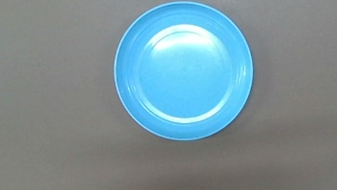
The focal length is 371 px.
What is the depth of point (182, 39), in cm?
53.7
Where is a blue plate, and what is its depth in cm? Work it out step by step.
Pixel: (184, 69)
Edges: (113, 71), (253, 71)
Apparent size = 253 − 113 = 140 px
True size ≈ 19.8 cm
Distance from the camera = focal length × true size / apparent size = 371 × 19.8 / 140 = 52.5 cm
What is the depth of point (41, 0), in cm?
54.2
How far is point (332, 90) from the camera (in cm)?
54.4
